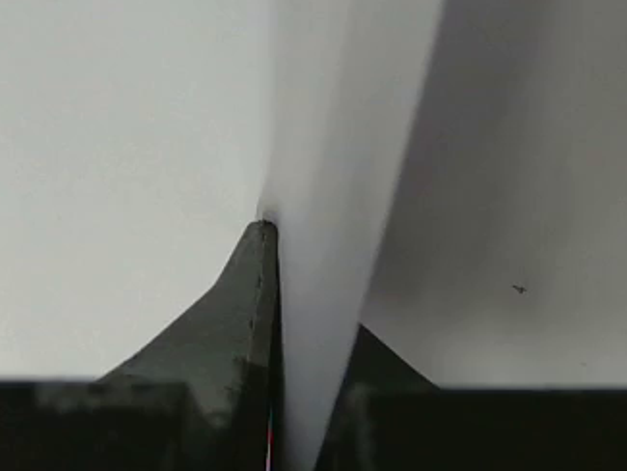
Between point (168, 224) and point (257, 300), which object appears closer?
point (257, 300)

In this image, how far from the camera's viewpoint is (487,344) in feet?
0.46

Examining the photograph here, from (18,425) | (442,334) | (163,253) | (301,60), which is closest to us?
(18,425)

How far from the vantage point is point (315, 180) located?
13.3cm

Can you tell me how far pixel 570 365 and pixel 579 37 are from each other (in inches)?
2.44

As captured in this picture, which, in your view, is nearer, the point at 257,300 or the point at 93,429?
the point at 93,429

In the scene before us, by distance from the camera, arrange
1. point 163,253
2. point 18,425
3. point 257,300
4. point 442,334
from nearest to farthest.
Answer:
point 18,425, point 257,300, point 442,334, point 163,253

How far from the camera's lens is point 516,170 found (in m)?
0.12

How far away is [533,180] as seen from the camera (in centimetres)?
11.8

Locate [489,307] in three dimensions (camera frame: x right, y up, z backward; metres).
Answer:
(0.031, -0.012, -0.136)

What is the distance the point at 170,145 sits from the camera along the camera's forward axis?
14.5cm

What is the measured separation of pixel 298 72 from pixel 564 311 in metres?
0.06

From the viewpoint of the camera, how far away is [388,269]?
138 millimetres

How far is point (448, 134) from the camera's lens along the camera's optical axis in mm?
119

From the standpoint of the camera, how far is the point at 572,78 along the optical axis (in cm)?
10.6

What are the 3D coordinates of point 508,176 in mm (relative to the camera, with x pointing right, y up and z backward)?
(31, 9, -119)

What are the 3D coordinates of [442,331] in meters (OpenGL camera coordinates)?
(0.024, -0.017, -0.142)

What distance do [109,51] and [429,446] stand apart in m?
0.12

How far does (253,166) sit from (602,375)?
0.07 m

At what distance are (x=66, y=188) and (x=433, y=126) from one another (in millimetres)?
87

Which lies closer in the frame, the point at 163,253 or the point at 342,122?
the point at 342,122

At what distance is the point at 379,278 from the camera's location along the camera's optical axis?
0.460 feet
